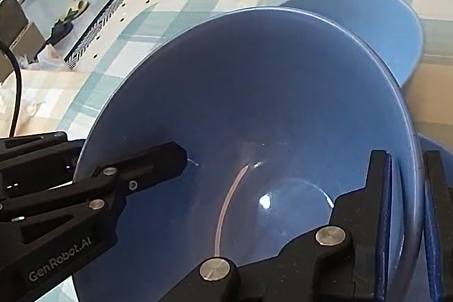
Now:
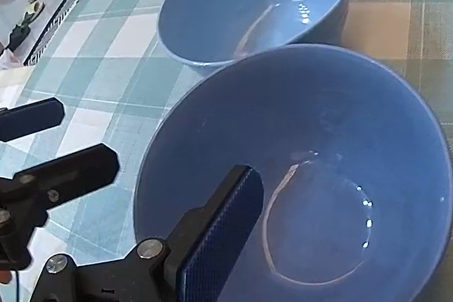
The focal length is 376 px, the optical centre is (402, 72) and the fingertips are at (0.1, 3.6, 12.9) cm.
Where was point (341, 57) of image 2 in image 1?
[407, 134]
